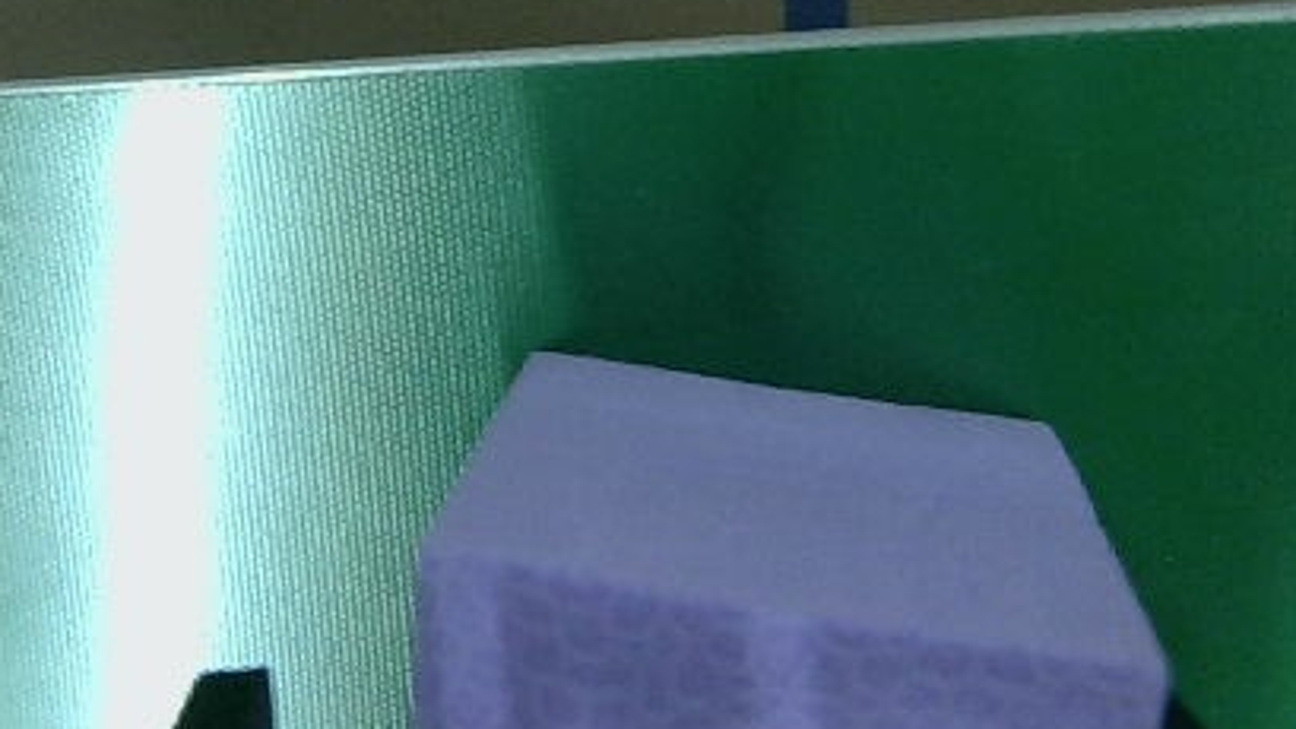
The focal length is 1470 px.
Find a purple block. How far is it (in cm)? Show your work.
Pixel: (784, 664)
Edge pixels: (420, 644), (1166, 688)
Apparent size = √((1166 - 420)² + (688 - 644)²) = 747 px
Real size ≈ 6.3 cm
Distance from the camera = focal length × real size / apparent size = 1470 × 6.3 / 747 = 12.4 cm
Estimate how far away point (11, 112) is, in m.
0.185
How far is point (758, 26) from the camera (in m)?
0.238
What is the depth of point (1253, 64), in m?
0.160
